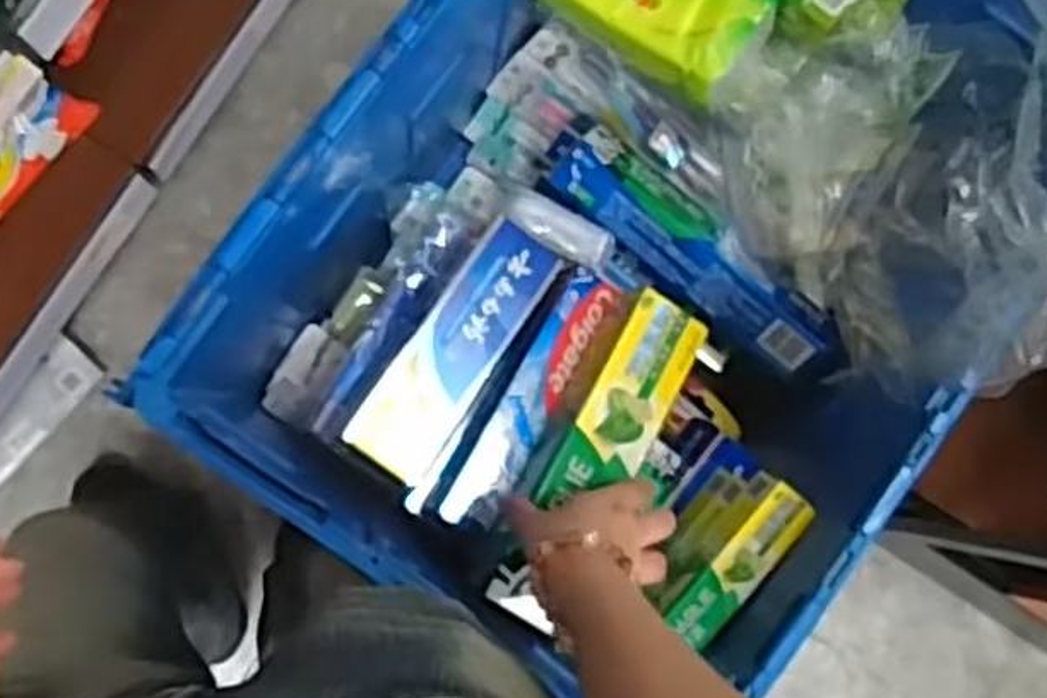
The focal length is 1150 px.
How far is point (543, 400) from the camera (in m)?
0.78
